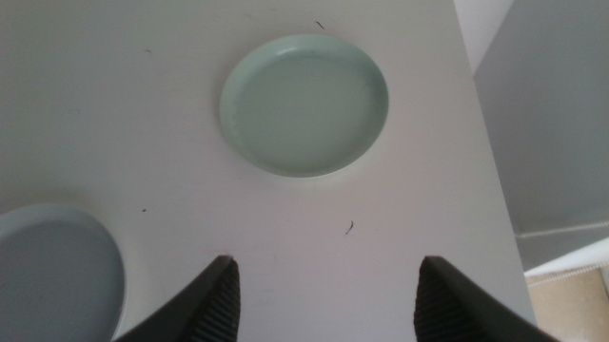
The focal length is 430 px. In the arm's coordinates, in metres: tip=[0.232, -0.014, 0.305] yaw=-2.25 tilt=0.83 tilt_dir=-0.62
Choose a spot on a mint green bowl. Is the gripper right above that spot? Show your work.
Mint green bowl: pixel (305, 98)
Where the gripper would land: below the image
Error right in the image: about -0.023 m
Error up in the image: about 0.274 m
Image right, in the arm's axes = (cos(yaw), sin(yaw)) = (cos(-2.25), sin(-2.25)) = (-0.628, -0.778)
Image up, in the arm's axes = (-sin(yaw), cos(yaw)) = (0.778, -0.628)
Move = error right * image right + error up * image up = -0.023 * (-0.628, -0.778) + 0.274 * (0.778, -0.628) = (0.228, -0.154) m
Goal = tip + move = (0.232, -0.014) + (0.228, -0.154) = (0.460, -0.168) m
Length of the move = sqrt(0.228^2 + (-0.154)^2) = 0.275 m
Lined up (within 0.02 m)? 0.275 >= 0.02, so no
